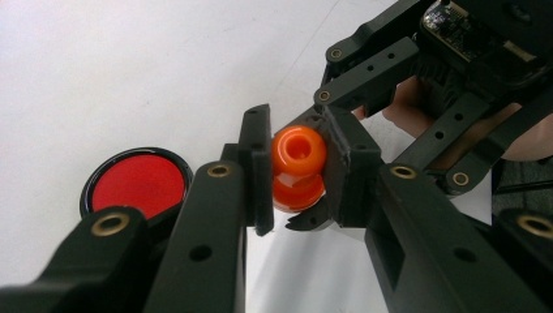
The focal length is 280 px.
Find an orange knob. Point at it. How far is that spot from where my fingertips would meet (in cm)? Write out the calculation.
Where the fingertips would meet: pixel (289, 144), depth ≈ 10.8 cm
Orange knob: pixel (298, 144), depth ≈ 10.4 cm
Ahead = object depth − fingertip depth = 10.4 − 10.8 = -0.4 cm
Right of the fingertips ≈ 0.3 cm
Down from the fingertips ≈ 0.0 cm
Distance = √(ahead² + right² + down²) = √((-0.4)² + 0.3² + 0.0²) = 0.5 cm
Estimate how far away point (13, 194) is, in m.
0.180
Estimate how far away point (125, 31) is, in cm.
28.2
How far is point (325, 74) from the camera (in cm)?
14.0
